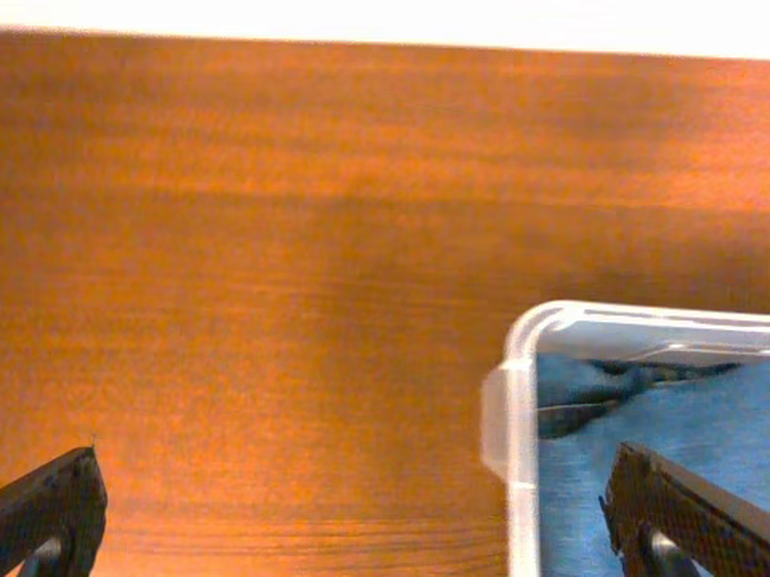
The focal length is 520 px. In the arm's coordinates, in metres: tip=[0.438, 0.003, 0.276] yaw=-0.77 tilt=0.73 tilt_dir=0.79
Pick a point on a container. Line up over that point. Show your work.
Container: pixel (578, 329)
Going straight down, the gripper lands at: (354, 446)
Error right in the image ~ 0.111 m
Error up in the image ~ 0.061 m
Image right, in the arm's axes = (cos(yaw), sin(yaw)) = (cos(-0.77), sin(-0.77)) = (0.718, -0.696)
Image up, in the arm's axes = (-sin(yaw), cos(yaw)) = (0.696, 0.718)
Move = error right * image right + error up * image up = 0.111 * (0.718, -0.696) + 0.061 * (0.696, 0.718) = (0.122, -0.033) m
New position = tip + move = (0.438, 0.003) + (0.122, -0.033) = (0.560, -0.030) m
Distance to move = sqrt(0.122**2 + (-0.033)**2) = 0.126 m
Already lined up (within 0.02 m)? 0.126 >= 0.02, so no
